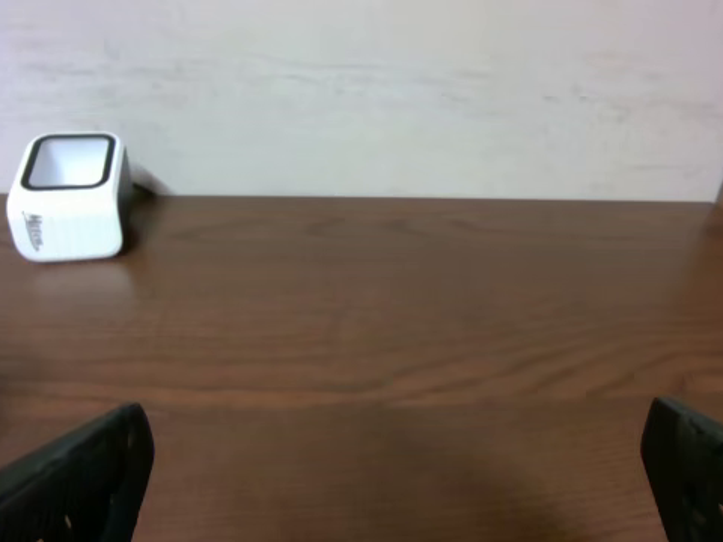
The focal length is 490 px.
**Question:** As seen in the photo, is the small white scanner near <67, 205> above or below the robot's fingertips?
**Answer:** The small white scanner near <67, 205> appears above the robot's fingertips in the photo.

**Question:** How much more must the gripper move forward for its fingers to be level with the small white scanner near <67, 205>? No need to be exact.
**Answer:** Still 33 centimeters.

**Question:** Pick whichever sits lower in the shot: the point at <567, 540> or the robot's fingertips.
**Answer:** In the shot, the point at <567, 540> appears lower than the robot's fingertips.

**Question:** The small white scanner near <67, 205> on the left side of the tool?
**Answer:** yes

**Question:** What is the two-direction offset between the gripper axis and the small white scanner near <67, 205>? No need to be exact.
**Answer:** Move 28 centimeters left and 5 centimeters down.

